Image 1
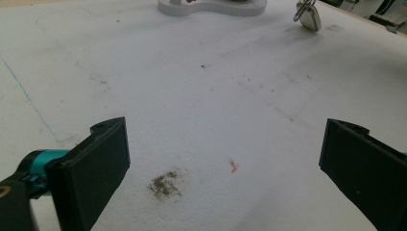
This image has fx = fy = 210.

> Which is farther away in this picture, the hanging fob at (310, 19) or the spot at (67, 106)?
hanging fob at (310, 19)
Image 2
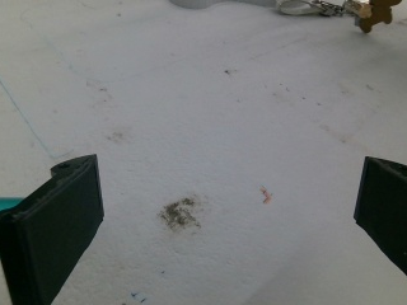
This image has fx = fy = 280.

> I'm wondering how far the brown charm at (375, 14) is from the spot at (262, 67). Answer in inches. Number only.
7.7
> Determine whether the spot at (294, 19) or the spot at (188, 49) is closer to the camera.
spot at (188, 49)
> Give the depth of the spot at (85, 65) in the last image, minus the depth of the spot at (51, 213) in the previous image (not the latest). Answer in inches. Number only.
5.2
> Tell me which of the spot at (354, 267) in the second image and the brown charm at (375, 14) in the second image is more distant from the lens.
brown charm at (375, 14) in the second image
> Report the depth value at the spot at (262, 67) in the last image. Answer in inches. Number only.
11.1
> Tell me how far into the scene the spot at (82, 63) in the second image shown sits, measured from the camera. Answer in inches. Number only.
9.8
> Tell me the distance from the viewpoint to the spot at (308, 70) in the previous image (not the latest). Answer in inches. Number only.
11.7
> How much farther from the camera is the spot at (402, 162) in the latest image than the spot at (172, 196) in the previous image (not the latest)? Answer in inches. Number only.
2.7
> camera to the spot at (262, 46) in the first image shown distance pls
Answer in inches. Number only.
12.8
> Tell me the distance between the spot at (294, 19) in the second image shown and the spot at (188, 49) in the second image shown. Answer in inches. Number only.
7.0
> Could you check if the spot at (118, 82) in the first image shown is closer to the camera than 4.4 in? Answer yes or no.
no
